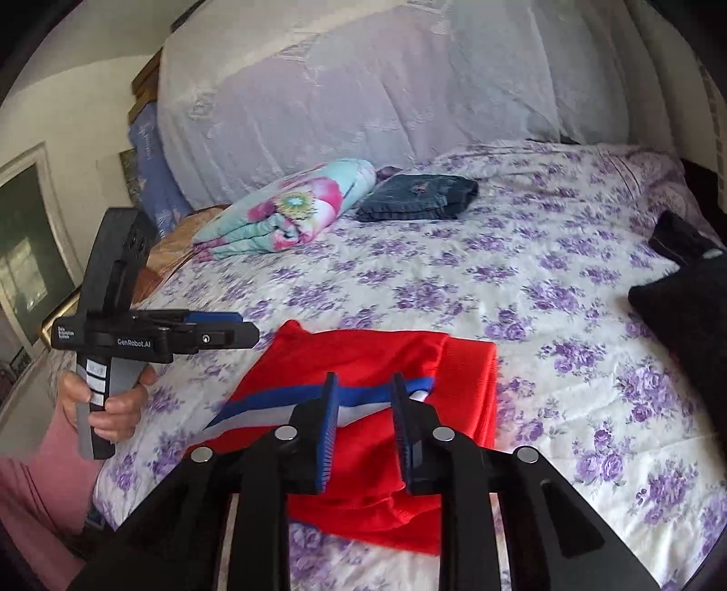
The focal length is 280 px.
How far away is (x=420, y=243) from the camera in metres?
0.451

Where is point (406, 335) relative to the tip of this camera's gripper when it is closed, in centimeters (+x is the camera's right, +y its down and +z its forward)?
(3.0, -1.8, 7.4)

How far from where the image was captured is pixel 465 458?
0.214 ft

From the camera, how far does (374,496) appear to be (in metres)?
0.117

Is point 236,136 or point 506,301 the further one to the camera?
point 236,136

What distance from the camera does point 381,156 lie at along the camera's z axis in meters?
0.774

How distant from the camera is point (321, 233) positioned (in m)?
0.580

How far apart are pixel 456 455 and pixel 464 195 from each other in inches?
21.34

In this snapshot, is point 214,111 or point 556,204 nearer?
point 556,204

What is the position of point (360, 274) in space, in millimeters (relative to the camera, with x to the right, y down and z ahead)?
(-7, -51, 410)

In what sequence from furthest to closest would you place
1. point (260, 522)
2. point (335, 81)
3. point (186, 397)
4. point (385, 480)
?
point (335, 81) > point (186, 397) > point (385, 480) > point (260, 522)

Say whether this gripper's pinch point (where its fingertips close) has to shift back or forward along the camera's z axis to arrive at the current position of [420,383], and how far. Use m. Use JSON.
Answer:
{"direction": "forward", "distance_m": 0.032}

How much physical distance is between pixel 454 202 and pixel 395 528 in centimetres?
54.1

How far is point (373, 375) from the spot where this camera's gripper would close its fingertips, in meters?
0.062

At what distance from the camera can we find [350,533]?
0.121 metres

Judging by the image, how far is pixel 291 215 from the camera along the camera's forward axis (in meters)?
0.520

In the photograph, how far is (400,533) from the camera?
0.386 feet

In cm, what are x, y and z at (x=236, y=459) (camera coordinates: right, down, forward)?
(-3.8, 4.4, 6.8)

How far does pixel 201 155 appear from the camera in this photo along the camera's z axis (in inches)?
34.43

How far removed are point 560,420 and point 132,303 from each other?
90.4cm

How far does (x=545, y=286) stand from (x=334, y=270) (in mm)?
310

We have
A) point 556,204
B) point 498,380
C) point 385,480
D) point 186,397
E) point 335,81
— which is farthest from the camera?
point 335,81

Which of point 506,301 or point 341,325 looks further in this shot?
point 341,325

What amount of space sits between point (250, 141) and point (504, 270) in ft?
3.121

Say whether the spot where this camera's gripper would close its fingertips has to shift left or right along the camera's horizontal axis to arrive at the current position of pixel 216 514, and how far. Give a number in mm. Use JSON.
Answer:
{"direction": "left", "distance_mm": 39}

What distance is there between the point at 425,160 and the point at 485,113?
0.231 m

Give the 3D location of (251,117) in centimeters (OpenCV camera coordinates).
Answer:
(-39.7, -67.5, 75.6)
